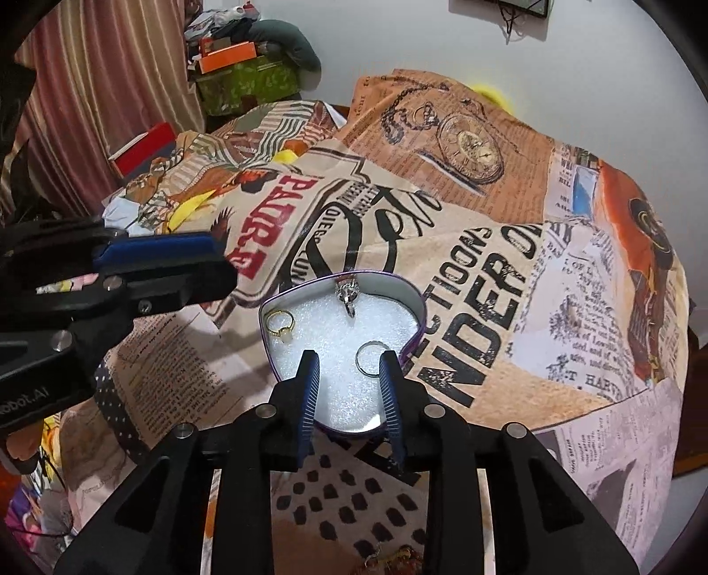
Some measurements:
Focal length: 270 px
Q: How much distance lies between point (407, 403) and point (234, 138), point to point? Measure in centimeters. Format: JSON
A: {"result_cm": 96.6}
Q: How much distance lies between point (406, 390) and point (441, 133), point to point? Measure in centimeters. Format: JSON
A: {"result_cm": 42.0}
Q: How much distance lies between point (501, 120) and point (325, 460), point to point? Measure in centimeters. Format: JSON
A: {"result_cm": 61.9}
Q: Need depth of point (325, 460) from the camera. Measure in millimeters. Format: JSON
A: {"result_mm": 138}
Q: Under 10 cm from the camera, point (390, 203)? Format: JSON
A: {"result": false}
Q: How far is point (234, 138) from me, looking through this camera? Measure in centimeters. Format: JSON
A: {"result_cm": 76.6}
